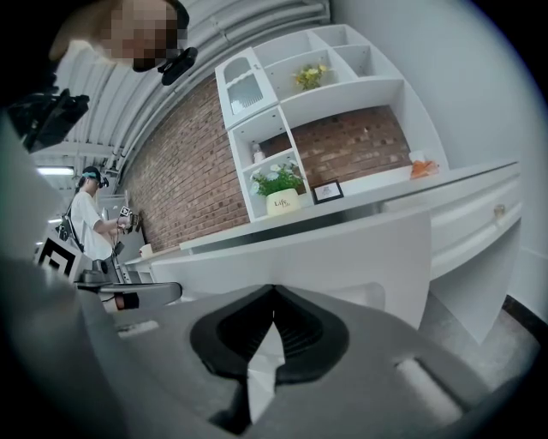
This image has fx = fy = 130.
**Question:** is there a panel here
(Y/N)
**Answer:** Y

